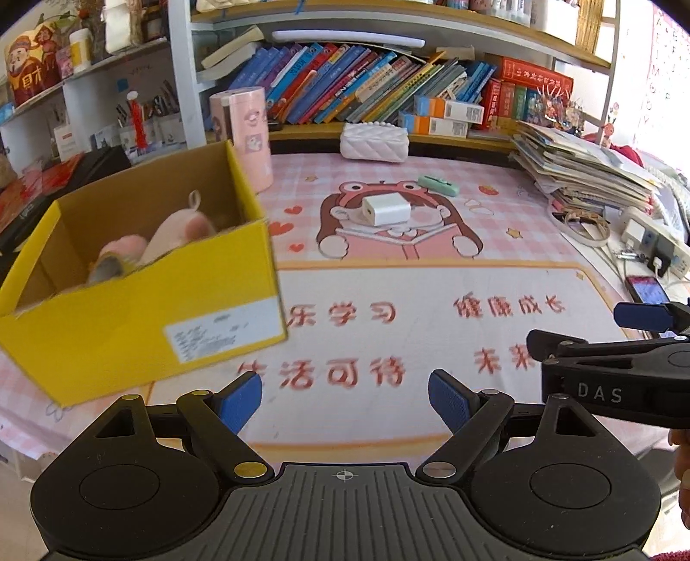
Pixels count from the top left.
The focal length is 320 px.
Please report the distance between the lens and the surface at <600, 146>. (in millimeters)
About 435 mm
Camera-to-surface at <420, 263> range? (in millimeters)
About 345 mm
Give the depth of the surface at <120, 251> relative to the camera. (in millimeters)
About 283 mm
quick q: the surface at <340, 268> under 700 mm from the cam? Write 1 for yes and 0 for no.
1
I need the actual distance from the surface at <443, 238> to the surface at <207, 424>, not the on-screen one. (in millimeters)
About 361 mm
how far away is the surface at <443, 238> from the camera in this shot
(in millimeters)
About 383 mm
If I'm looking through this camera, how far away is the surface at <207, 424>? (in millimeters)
About 76 mm
